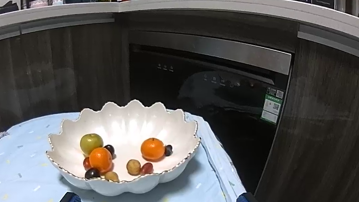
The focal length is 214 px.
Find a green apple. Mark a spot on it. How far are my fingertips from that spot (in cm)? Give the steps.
Where the fingertips would meet: at (159, 192), depth ≈ 12.9 cm
Green apple: at (90, 144), depth ≈ 39.7 cm
Forward = object depth - fingertip depth = 39.7 - 12.9 = 26.8 cm
Right of the fingertips ≈ -13.1 cm
Down from the fingertips ≈ -1.5 cm
Total distance = sqrt(forward^2 + right^2 + down^2) = sqrt(26.8^2 + (-13.1)^2 + (-1.5)^2) = 29.9 cm
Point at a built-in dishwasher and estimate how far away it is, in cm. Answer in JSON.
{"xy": [208, 81], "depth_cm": 57.4}
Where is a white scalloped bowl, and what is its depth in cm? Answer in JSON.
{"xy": [121, 186], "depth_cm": 28.2}
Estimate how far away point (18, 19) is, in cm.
47.3
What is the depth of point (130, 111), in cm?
50.5
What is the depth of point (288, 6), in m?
0.31
